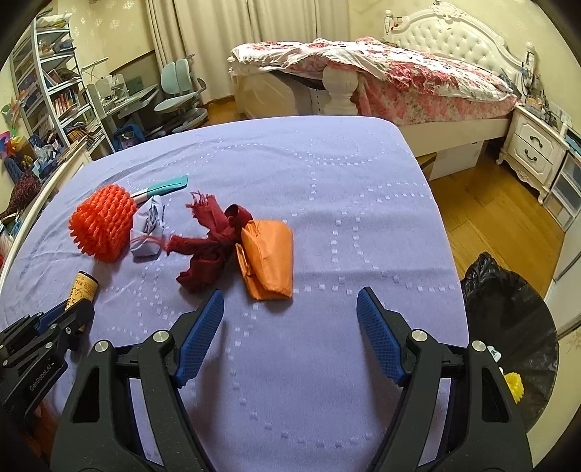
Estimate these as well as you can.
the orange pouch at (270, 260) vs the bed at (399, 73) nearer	the orange pouch
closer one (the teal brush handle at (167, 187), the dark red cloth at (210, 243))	the dark red cloth
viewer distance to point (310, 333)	10.9 cm
